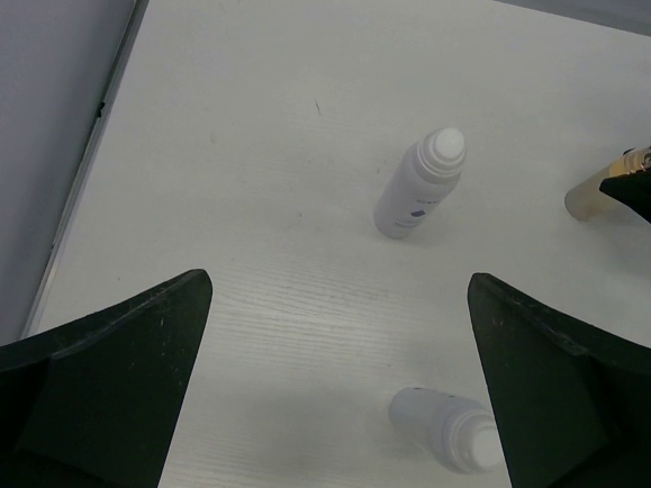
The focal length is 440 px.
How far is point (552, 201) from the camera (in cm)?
45.1
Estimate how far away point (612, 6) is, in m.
0.55
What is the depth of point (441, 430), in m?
0.25
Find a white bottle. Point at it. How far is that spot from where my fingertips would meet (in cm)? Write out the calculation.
Where the fingertips would meet: pixel (338, 281), depth ≈ 14.9 cm
White bottle: pixel (425, 175), depth ≈ 29.2 cm
Forward = object depth − fingertip depth = 29.2 − 14.9 = 14.3 cm
Right of the fingertips ≈ 5.2 cm
Down from the fingertips ≈ -5.3 cm
Straight-line distance = √(forward² + right² + down²) = √(14.3² + 5.2² + (-5.3)²) = 16.1 cm
